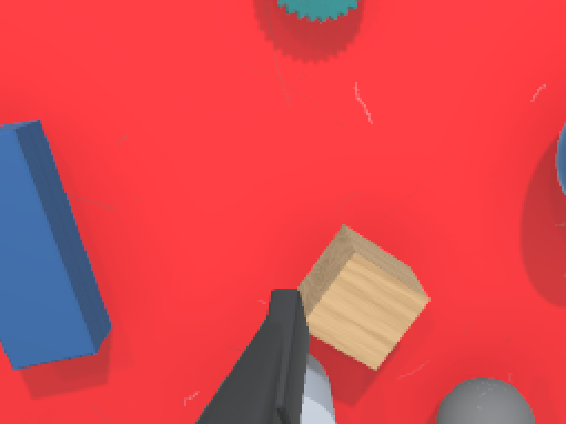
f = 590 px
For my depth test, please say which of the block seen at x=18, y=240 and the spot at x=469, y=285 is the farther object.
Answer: The spot at x=469, y=285.
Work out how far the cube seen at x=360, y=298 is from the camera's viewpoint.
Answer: 20 cm.
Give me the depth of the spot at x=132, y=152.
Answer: 22 cm.
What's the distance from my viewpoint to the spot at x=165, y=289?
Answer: 24 cm.
